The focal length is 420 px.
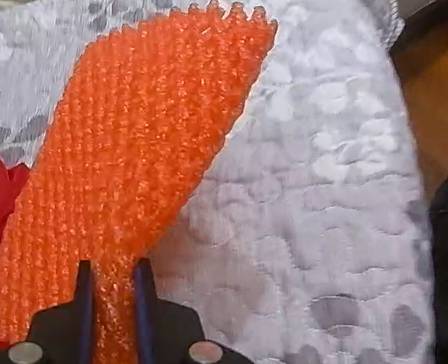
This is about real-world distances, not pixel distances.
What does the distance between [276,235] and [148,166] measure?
0.374 feet

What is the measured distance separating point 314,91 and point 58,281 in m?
0.21

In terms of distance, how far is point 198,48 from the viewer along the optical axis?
0.460ft

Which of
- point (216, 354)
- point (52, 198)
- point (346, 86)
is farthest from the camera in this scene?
point (346, 86)

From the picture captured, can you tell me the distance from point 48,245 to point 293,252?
0.13m

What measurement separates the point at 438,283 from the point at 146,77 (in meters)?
0.18

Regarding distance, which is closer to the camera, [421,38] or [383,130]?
[383,130]

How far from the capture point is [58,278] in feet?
0.41

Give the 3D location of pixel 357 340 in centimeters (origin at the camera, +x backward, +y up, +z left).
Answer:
(-18.5, -7.4, -6.8)

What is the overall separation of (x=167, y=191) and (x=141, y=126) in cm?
2.6

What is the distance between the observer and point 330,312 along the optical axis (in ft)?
0.64

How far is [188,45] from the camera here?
142mm

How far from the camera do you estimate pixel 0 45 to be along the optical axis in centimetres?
36.0

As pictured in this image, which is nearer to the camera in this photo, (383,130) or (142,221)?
(142,221)

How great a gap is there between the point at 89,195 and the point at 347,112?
18.3 centimetres

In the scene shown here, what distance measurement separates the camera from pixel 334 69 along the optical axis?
27.9cm

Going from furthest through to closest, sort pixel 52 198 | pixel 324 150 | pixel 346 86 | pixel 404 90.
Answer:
1. pixel 404 90
2. pixel 346 86
3. pixel 324 150
4. pixel 52 198

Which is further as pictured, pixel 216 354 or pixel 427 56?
pixel 427 56

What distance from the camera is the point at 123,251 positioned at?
0.377 ft

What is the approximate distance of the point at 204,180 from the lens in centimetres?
24.7

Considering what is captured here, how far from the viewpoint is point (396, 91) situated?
0.897 feet

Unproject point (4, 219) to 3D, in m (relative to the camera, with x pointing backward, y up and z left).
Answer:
(-0.225, -0.023, 0.129)

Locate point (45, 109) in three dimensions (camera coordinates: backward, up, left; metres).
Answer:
(-0.300, 0.057, 0.136)
